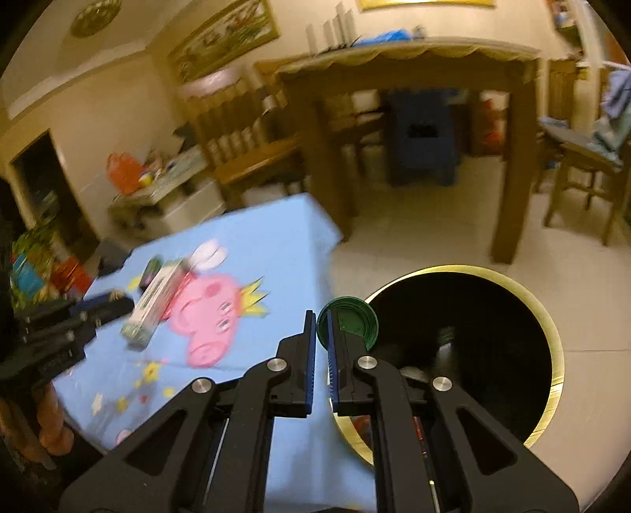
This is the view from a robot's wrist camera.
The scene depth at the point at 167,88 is 2.6 m.
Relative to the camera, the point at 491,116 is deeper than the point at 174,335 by 1.1 m.
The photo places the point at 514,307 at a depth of 0.2 m.
